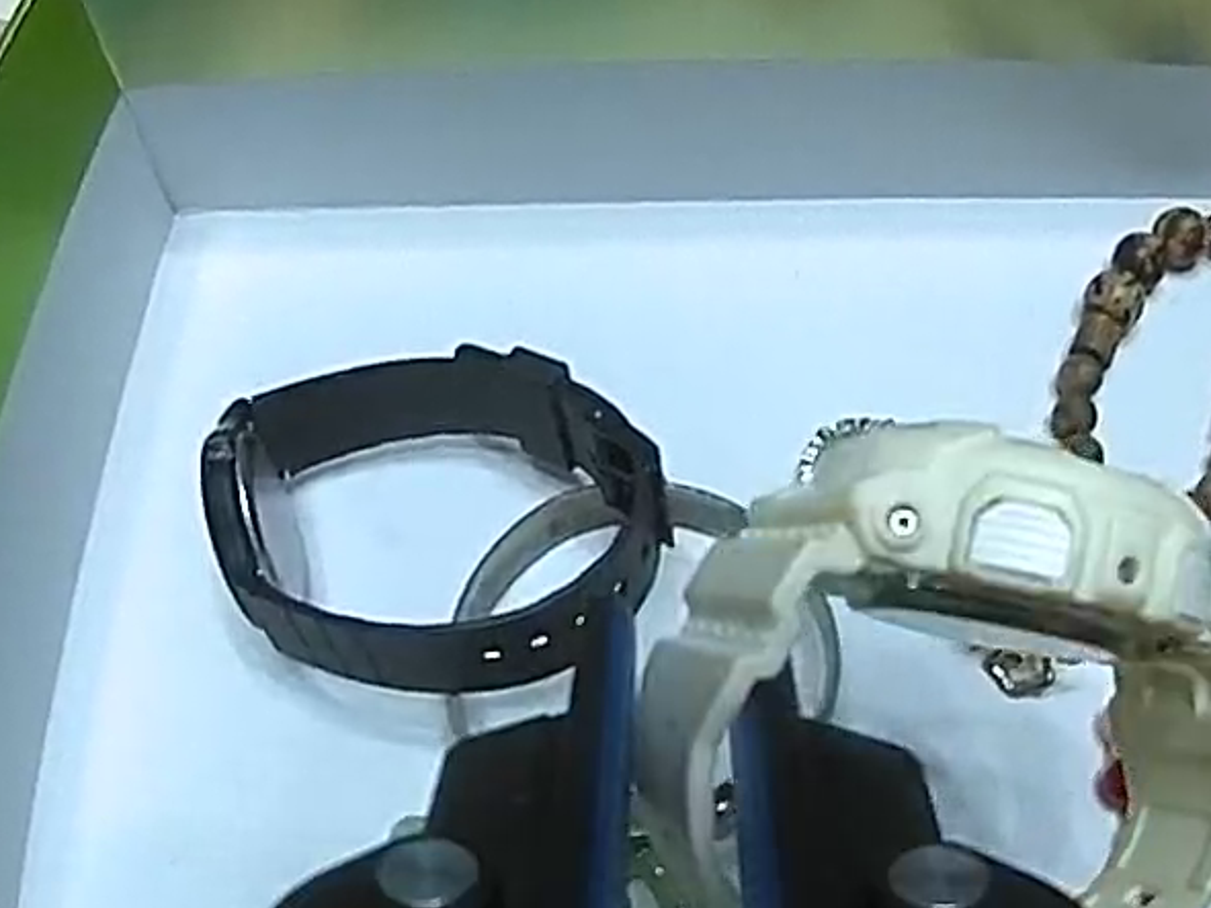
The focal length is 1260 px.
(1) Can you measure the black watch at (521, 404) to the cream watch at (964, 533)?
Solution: ~10.7 centimeters
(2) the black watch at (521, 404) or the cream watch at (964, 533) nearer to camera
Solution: the cream watch
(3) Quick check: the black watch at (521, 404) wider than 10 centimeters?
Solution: nope
